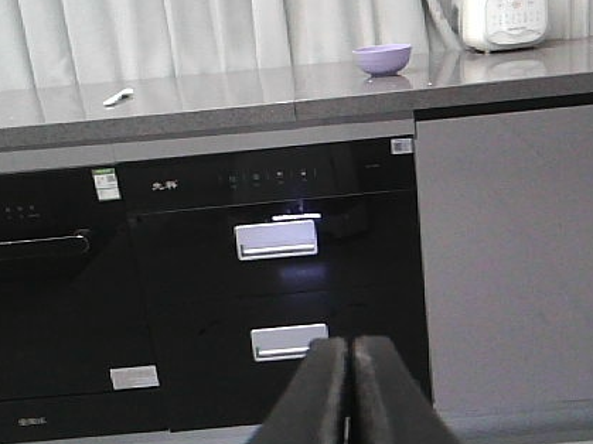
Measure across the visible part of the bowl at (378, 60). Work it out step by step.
Physical size ≈ 11.6 cm
Opposite edges: (355, 60), (408, 60)
Apparent size = 408 - 355 = 53 px
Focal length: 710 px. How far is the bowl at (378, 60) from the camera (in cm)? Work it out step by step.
Distance = focal length * physical size / apparent size = 710 * 11.6 / 53 = 155.4 cm
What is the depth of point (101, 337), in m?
1.508
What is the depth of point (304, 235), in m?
1.461
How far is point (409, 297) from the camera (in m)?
1.508
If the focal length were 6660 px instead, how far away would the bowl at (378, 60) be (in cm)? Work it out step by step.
Distance = focal length * physical size / apparent size = 6660 * 11.6 / 53 = 1457.7 cm
